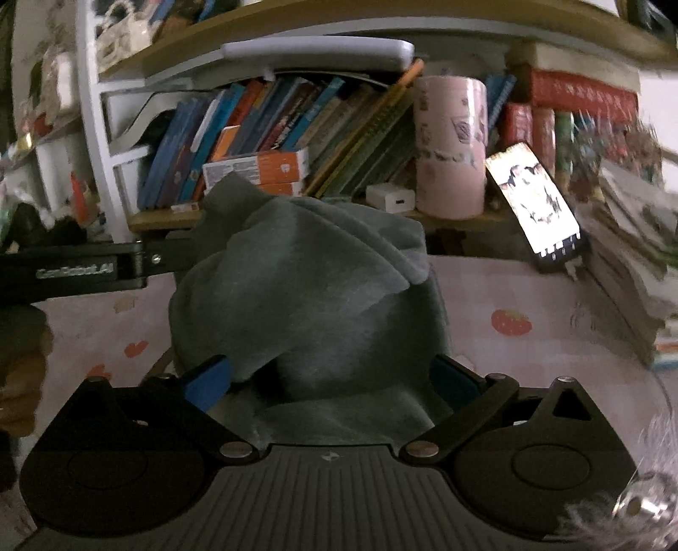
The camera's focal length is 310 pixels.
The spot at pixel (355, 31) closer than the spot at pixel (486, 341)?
No
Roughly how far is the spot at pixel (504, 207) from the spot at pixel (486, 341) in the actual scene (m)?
Approximately 0.207 m
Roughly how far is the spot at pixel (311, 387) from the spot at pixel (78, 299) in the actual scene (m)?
Approximately 0.381 m
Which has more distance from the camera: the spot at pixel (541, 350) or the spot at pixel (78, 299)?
The spot at pixel (78, 299)
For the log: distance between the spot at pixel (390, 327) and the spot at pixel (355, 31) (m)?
Approximately 0.413 m
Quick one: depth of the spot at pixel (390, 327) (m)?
Approximately 0.194 m
